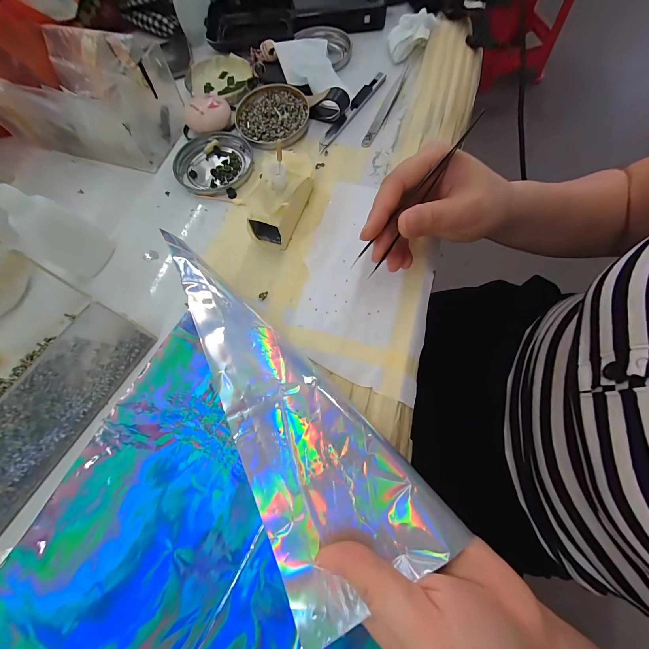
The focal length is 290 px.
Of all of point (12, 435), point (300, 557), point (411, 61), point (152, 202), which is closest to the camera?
point (300, 557)

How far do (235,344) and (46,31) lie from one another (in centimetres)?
38.5

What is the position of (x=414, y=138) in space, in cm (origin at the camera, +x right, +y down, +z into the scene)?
(9.4, -19.6, 31.0)

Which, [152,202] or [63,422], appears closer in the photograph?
[63,422]

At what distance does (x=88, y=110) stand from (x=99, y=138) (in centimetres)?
3.3

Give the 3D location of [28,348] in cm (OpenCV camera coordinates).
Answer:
(-23.9, 1.9, 23.8)

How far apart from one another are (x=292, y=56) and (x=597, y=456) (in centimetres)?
46.3

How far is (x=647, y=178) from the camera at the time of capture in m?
0.275

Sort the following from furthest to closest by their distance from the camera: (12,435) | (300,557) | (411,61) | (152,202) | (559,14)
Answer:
(559,14), (411,61), (152,202), (12,435), (300,557)

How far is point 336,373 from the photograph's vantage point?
224mm

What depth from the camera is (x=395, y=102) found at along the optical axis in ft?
1.070

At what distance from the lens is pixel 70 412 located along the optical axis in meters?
0.213

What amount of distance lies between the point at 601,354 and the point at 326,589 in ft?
0.748

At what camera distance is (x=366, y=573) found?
0.137 meters

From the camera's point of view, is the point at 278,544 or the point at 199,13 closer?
the point at 278,544

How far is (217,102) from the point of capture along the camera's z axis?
1.007ft

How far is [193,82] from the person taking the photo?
356 mm

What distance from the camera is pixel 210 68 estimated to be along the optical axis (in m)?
0.365

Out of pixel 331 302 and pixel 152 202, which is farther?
pixel 152 202

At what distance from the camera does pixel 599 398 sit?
0.199 m

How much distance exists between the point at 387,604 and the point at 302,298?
7.63 inches

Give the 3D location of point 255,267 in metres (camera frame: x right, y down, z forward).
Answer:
(-0.061, -0.050, 0.261)

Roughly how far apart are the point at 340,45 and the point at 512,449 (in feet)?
1.669
